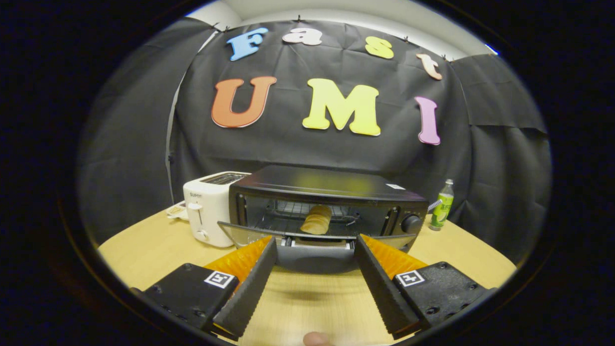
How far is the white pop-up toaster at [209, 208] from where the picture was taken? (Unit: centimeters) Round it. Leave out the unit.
27
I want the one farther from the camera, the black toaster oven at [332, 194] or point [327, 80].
point [327, 80]
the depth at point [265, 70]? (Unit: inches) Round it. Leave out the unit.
25
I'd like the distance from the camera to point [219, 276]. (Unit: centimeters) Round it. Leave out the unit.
6
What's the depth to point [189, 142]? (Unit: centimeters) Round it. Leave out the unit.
63
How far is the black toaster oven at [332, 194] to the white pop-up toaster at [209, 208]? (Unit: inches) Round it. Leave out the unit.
9
